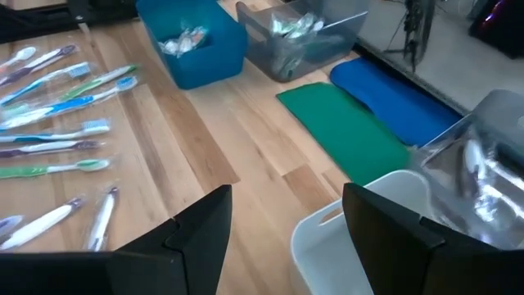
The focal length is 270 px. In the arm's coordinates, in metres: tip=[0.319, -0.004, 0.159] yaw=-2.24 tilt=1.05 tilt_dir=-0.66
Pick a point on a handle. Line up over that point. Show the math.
Handle: pixel (11, 172)
Spot straight below the gripper: (281, 286)
Error right in the image: about -0.301 m
Error up in the image: about 0.108 m
Image right, in the arm's axes = (cos(yaw), sin(yaw)) = (cos(-2.24), sin(-2.24)) = (-0.620, -0.784)
Image up, in the arm's axes = (-sin(yaw), cos(yaw)) = (0.784, -0.620)
Move = error right * image right + error up * image up = -0.301 * (-0.620, -0.784) + 0.108 * (0.784, -0.620) = (0.271, 0.169) m
Target = tip + move = (0.319, -0.004) + (0.271, 0.169) = (0.590, 0.165) m
Length of the move = sqrt(0.271^2 + 0.169^2) = 0.319 m
Lined up before the move (within 0.02 m)? 0.319 >= 0.02, so no
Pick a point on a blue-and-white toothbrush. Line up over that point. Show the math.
Blue-and-white toothbrush: pixel (31, 117)
Spot straight below the gripper: (281, 286)
Error right in the image: about -0.321 m
Error up in the image: about 0.188 m
Image right, in the arm's axes = (cos(yaw), sin(yaw)) = (cos(-2.24), sin(-2.24)) = (-0.620, -0.784)
Image up, in the arm's axes = (-sin(yaw), cos(yaw)) = (0.784, -0.620)
Move = error right * image right + error up * image up = -0.321 * (-0.620, -0.784) + 0.188 * (0.784, -0.620) = (0.346, 0.135) m
Target = tip + move = (0.319, -0.004) + (0.346, 0.135) = (0.665, 0.131) m
Length of the move = sqrt(0.346^2 + 0.135^2) = 0.371 m
Lined up before the move (within 0.02 m)? 0.371 >= 0.02, so no
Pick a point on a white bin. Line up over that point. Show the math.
White bin: pixel (328, 274)
Spot straight below the gripper: (281, 286)
Error right in the image: about 0.045 m
Error up in the image: about 0.011 m
Image right, in the arm's axes = (cos(yaw), sin(yaw)) = (cos(-2.24), sin(-2.24)) = (-0.620, -0.784)
Image up, in the arm's axes = (-sin(yaw), cos(yaw)) = (0.784, -0.620)
Move = error right * image right + error up * image up = 0.045 * (-0.620, -0.784) + 0.011 * (0.784, -0.620) = (-0.019, -0.042) m
Target = tip + move = (0.319, -0.004) + (-0.019, -0.042) = (0.300, -0.046) m
Length of the move = sqrt((-0.019)^2 + (-0.042)^2) = 0.046 m
Lined up before the move (within 0.02 m)? 0.046 >= 0.02, so no
